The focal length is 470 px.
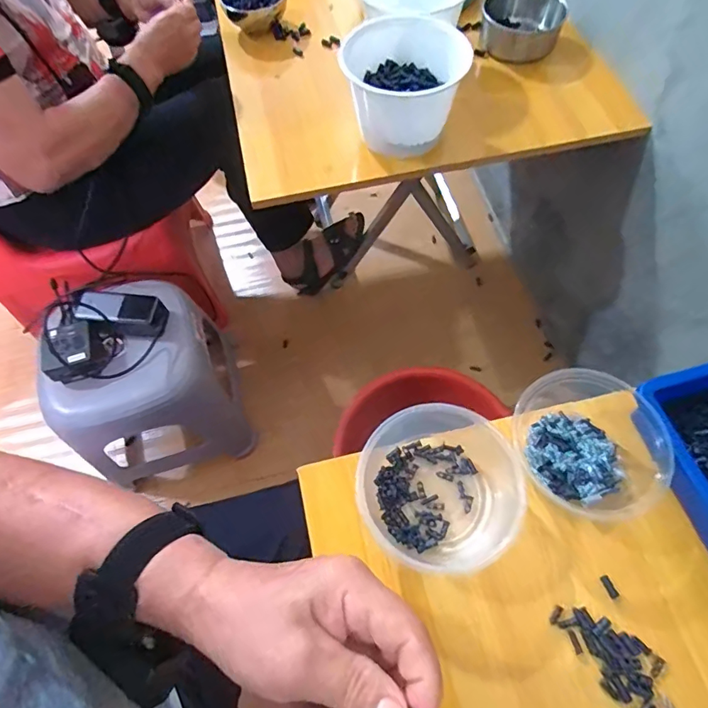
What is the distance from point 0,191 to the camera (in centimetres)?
75.4

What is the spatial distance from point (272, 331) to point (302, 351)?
0.089 m

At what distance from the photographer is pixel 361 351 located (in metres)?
1.134

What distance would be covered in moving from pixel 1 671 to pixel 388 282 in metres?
1.031

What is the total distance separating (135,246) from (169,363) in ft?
0.894

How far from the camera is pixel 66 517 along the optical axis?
27.1 cm

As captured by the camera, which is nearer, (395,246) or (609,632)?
(609,632)

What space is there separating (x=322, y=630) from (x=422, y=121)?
2.015 ft

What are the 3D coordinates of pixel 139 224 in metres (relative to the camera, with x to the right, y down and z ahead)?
(-0.412, -0.249, 0.911)

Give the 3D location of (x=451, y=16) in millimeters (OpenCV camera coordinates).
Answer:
(142, -490, 686)

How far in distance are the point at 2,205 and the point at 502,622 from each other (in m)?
0.940

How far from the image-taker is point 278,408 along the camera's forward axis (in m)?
1.083

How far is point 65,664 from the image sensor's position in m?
0.278

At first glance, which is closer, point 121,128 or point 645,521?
point 645,521

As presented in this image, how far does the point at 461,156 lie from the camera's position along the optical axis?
27.16 inches

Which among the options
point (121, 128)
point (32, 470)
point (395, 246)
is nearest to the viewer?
point (32, 470)

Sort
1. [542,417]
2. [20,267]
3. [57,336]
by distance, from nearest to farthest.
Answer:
[542,417]
[57,336]
[20,267]

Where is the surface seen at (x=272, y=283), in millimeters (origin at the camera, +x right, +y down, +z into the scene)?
(-211, -182, 1230)

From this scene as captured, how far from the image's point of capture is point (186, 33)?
2.429ft

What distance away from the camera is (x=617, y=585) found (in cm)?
42.3

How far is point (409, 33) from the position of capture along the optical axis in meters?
0.679

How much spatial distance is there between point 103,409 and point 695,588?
815 millimetres

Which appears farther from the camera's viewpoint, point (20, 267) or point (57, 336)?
point (20, 267)
